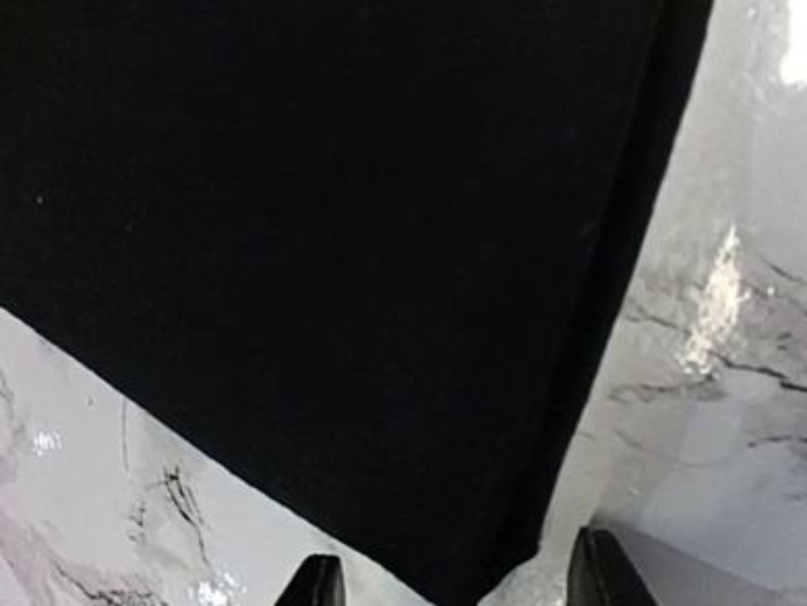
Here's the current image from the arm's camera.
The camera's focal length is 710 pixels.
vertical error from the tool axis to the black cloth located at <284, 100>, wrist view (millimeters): up 57
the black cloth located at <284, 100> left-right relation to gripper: left
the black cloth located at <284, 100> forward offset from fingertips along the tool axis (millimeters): 46
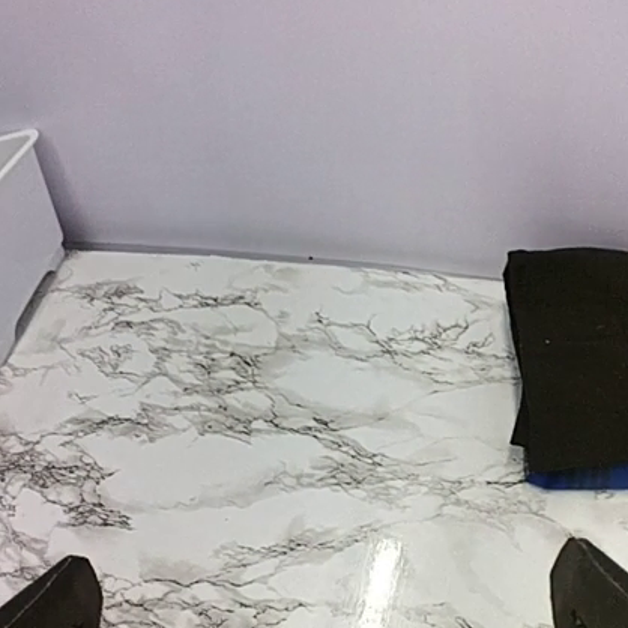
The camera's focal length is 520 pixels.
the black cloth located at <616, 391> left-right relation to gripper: right
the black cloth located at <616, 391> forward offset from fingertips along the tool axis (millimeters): 215
